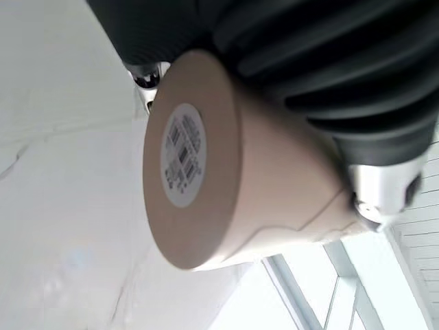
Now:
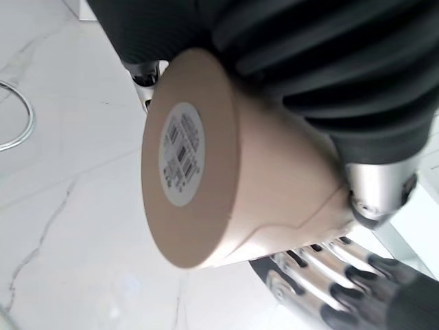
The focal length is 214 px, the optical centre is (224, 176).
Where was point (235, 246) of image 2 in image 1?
on the gripper
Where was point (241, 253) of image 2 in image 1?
on the gripper
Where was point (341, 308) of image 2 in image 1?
out of view
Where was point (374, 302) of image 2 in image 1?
out of view
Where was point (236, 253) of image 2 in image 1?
on the gripper
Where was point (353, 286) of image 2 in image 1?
out of view
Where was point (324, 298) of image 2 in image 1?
out of view
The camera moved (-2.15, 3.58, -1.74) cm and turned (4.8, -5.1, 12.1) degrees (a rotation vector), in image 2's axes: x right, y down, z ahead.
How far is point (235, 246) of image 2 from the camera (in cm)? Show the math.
In image 1: it moves with the camera, so can't triangulate
Depth: about 7.3 cm
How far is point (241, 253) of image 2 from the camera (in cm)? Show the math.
In image 1: it moves with the camera, so can't triangulate
Depth: about 7.8 cm
